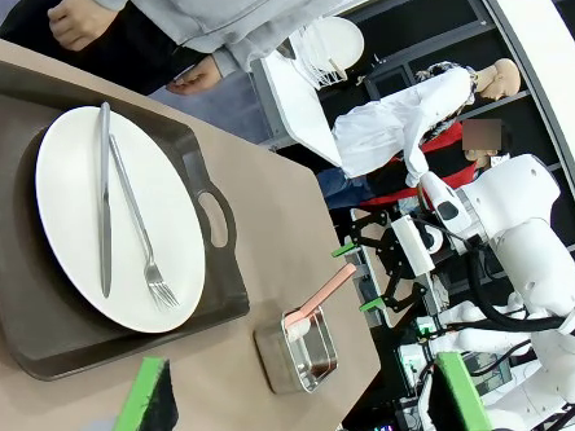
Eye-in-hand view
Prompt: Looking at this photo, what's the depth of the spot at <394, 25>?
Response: 454 cm

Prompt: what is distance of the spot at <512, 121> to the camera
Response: 401 cm

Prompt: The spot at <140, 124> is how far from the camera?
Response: 58 cm

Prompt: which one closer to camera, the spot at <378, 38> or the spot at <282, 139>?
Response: the spot at <282, 139>

